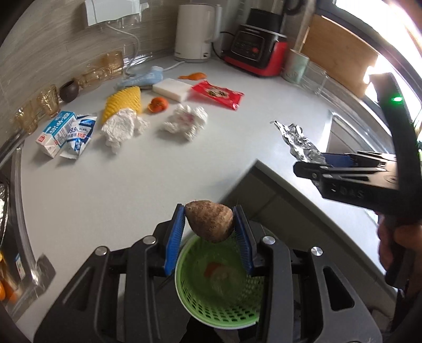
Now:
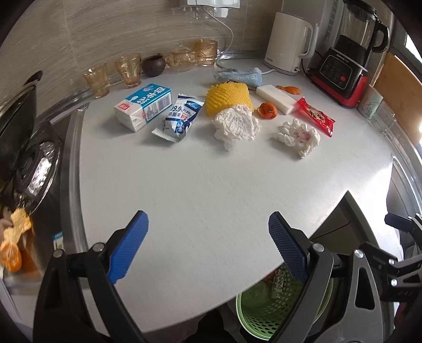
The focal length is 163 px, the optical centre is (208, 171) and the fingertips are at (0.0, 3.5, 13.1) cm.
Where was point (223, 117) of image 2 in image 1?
[107, 125]
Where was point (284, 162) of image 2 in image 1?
[169, 150]
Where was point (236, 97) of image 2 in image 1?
[123, 102]
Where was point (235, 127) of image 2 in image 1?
[117, 131]
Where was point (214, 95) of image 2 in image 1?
[107, 106]
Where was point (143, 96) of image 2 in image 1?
[54, 126]
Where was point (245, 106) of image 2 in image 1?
[128, 109]
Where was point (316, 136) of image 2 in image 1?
[200, 114]
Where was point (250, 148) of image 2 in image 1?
[137, 146]
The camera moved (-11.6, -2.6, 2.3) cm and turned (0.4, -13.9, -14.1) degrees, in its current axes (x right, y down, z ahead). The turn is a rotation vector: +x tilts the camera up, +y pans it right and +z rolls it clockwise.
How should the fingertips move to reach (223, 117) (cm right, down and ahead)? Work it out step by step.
Same point in image 1: (107, 125)
Lens distortion: too large to triangulate
Estimated depth ≈ 25.5 cm
Right of the camera ≈ 2.5 cm
Down from the camera ≈ -8.9 cm
Offset = (right, down, depth) - fingertips = (2.5, -8.9, 25.5) - (0.0, 3.5, 13.1) = (2.5, -12.4, 12.4) cm
Would closing now pinch that exact spot? no
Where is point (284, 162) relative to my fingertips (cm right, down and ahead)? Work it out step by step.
Same point in image 1: (169, 150)
Lens distortion: too large to triangulate
Estimated depth ≈ 24.9 cm
Right of the camera ≈ 12.7 cm
Down from the camera ≈ -1.5 cm
Offset = (right, down, depth) - fingertips = (12.7, -1.5, 24.9) - (0.0, 3.5, 13.1) = (12.7, -5.0, 11.8) cm
Would closing now pinch that exact spot? no
